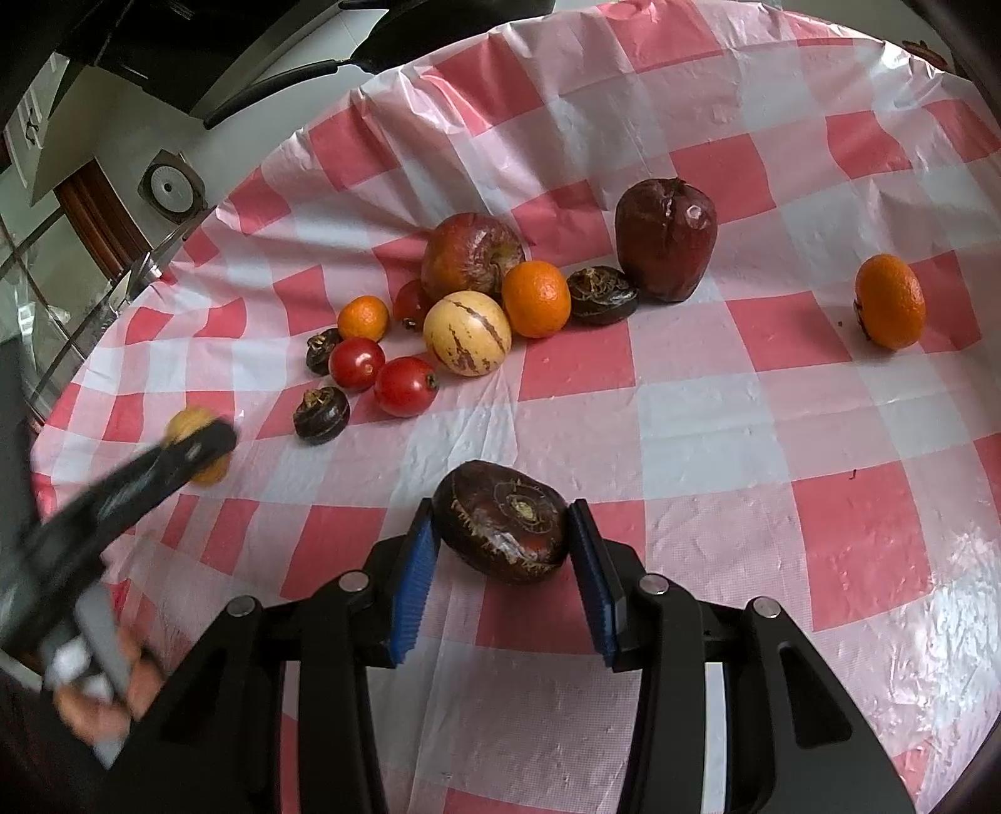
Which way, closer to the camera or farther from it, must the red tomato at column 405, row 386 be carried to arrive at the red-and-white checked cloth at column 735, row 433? closer
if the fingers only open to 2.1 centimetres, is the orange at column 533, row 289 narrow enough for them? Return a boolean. False
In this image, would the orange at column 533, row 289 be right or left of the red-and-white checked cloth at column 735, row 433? left
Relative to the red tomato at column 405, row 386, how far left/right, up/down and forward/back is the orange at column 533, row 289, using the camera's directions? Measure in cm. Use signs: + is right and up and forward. (+6.5, +4.8, -0.6)
